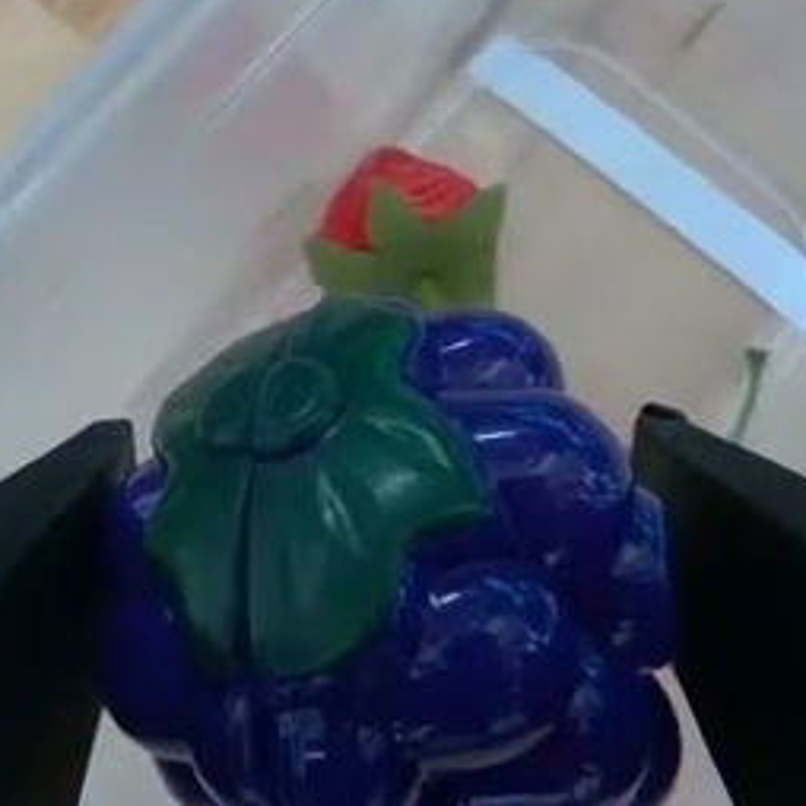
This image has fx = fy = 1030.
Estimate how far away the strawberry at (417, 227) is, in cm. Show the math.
Actual span ≈ 2.7 cm
Edges: (326, 213), (495, 240)
Span in the image = √((495 − 326)² + (240 − 213)²) = 171 px
Depth = focal length × actual span / span in the image = 1030 × 2.7 / 171 = 16.3 cm
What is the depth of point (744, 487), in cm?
8.5
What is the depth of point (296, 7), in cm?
20.5
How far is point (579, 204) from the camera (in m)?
0.194
